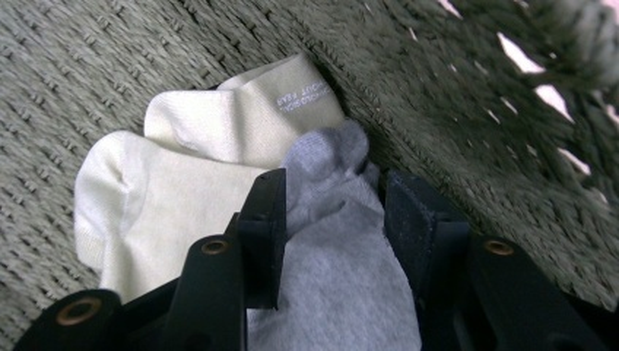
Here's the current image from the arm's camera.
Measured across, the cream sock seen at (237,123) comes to 41 millimetres.
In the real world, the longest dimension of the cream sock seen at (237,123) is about 82 millimetres.
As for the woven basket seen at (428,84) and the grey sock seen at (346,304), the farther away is the grey sock.
